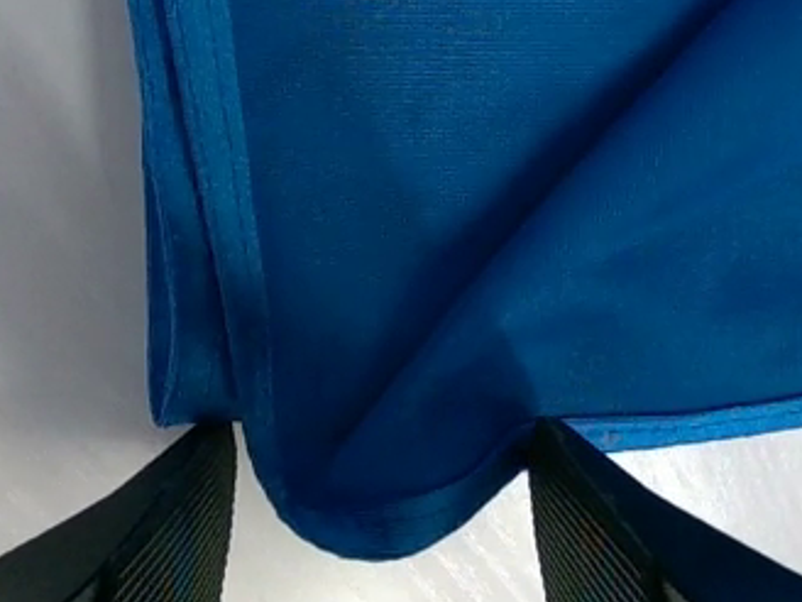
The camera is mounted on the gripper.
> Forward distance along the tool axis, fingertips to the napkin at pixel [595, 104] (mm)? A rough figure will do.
Roughly 31 mm.
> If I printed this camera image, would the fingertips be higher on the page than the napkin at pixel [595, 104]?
No.
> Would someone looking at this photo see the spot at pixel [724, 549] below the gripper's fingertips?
Yes.
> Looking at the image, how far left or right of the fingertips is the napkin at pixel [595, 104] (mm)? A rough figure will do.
Around 32 mm to the right.
